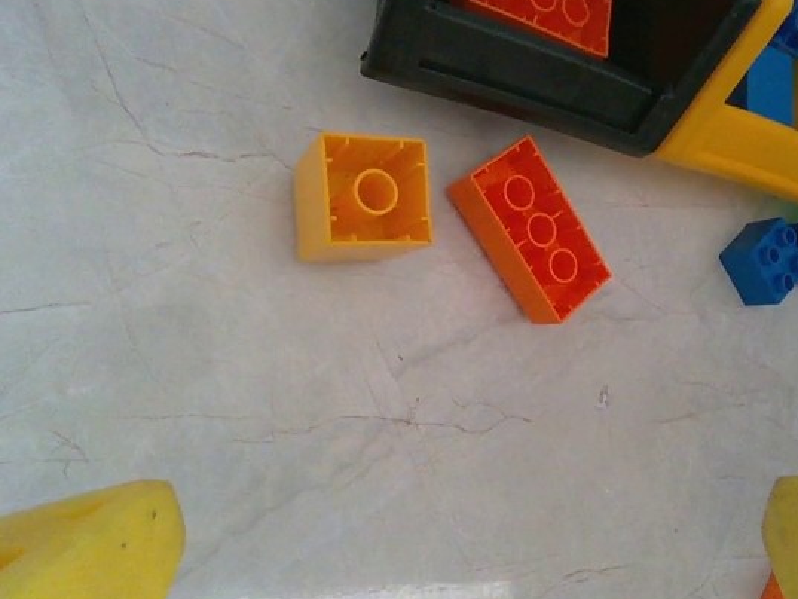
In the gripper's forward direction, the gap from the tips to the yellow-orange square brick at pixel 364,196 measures 100 mm.
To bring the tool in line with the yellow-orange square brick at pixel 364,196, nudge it left.
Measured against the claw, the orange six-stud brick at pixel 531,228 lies right.
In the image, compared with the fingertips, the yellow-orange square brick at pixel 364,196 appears higher.
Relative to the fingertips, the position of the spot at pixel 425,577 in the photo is lower.
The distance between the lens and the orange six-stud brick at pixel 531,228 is 223 mm.
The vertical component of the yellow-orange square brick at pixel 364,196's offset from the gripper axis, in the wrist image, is 21 mm up.
